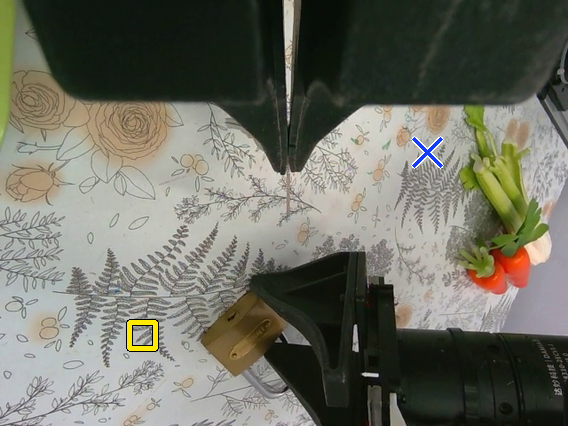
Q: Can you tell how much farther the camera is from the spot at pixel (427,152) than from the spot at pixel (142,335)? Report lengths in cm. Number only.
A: 12.9
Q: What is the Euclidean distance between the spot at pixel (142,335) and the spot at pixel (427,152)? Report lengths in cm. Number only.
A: 30.3
